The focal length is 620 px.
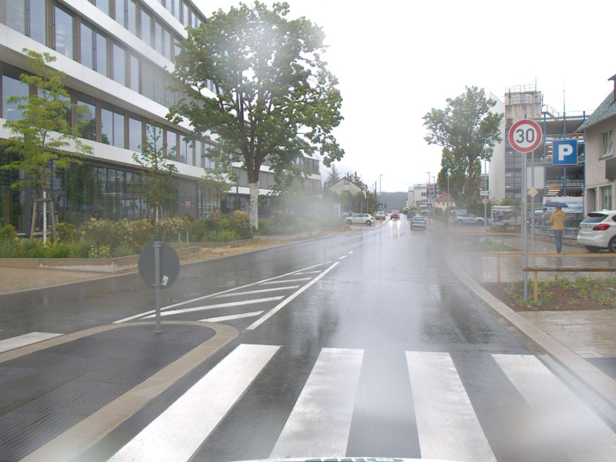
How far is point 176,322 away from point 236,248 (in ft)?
56.0

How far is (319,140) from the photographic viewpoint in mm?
39383

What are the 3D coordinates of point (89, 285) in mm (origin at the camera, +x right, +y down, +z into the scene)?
(-5641, 1343, 16179)

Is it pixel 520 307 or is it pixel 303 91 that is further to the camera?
pixel 303 91

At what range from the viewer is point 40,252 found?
17.2m

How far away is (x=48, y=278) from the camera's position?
13884mm

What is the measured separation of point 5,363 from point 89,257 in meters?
10.4

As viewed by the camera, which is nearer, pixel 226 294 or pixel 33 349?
pixel 33 349

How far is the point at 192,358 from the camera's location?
6.47 meters

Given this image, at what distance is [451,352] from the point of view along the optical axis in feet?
22.9

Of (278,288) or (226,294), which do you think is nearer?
(226,294)

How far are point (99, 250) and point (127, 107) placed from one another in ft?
112

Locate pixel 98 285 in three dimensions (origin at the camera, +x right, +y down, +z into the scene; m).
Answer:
(-5.38, 1.33, 16.13)

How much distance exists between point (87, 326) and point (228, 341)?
80.5 inches

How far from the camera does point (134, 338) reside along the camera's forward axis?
7.32 meters

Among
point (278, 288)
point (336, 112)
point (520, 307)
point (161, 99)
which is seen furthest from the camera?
point (161, 99)

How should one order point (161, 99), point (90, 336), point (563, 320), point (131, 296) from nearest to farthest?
point (90, 336) < point (563, 320) < point (131, 296) < point (161, 99)

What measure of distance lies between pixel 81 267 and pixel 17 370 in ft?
35.7

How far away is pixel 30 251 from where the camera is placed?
56.5ft

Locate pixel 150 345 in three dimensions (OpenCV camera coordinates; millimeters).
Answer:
(-1738, 1206, 6917)

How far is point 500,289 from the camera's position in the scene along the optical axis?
484 inches

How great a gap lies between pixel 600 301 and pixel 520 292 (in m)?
1.52

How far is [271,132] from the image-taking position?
137 ft
